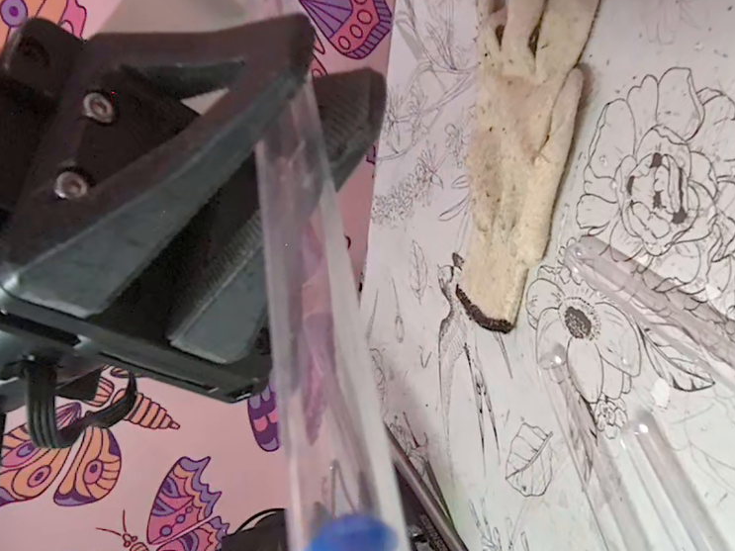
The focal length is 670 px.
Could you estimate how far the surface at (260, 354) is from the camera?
0.190 metres.
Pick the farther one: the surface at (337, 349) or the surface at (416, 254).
The surface at (416, 254).
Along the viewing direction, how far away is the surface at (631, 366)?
0.307 metres.
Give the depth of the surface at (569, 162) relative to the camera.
0.354 metres.
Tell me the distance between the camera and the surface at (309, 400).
0.096 metres.
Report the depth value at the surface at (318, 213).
0.120 metres.
